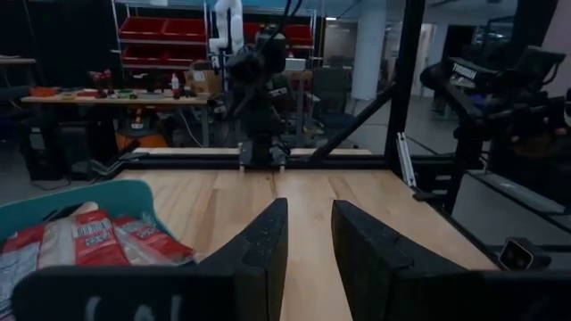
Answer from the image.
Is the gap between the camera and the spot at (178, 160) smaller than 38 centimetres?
no

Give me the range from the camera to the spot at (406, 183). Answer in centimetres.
71.1 centimetres

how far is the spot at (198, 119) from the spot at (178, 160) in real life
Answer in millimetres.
2655 millimetres

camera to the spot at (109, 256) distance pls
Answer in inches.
10.9 inches

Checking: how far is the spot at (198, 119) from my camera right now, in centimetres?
326.3 centimetres

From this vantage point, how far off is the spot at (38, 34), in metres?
3.390 metres

